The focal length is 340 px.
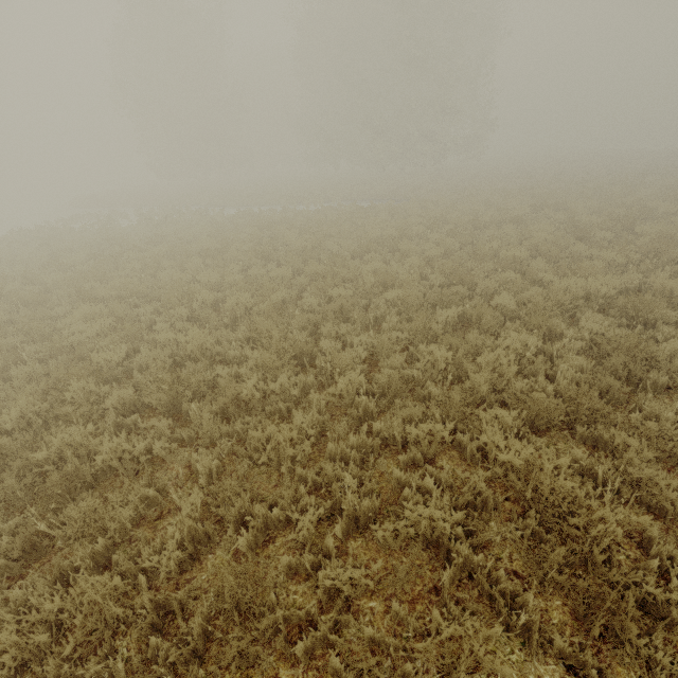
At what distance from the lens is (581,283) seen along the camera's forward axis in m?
7.14

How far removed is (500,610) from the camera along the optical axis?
8.93ft

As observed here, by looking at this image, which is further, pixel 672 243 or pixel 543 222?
pixel 543 222

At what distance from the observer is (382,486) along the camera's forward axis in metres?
3.96

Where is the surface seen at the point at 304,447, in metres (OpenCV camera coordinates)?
(-0.42, 1.33, 4.14)

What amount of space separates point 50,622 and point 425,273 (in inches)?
365

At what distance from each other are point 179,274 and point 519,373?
8978 millimetres

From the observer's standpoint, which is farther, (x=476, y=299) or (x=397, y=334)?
(x=476, y=299)

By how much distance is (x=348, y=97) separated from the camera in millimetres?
32156

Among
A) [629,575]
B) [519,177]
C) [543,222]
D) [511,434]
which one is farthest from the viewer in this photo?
[519,177]

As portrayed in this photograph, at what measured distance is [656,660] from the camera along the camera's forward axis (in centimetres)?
243

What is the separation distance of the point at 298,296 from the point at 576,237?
370 inches

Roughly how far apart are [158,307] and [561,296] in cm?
910

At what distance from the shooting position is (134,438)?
459 centimetres

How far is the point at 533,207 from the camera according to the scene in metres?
15.0

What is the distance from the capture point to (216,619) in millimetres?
2941

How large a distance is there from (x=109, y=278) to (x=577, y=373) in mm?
13194

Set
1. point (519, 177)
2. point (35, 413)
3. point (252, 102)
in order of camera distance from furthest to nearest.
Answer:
1. point (252, 102)
2. point (519, 177)
3. point (35, 413)

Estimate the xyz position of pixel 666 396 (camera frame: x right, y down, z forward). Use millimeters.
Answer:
(4772, 840, 4934)

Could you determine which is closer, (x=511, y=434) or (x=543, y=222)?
(x=511, y=434)

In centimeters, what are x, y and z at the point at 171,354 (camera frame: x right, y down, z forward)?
(-322, 29, 650)
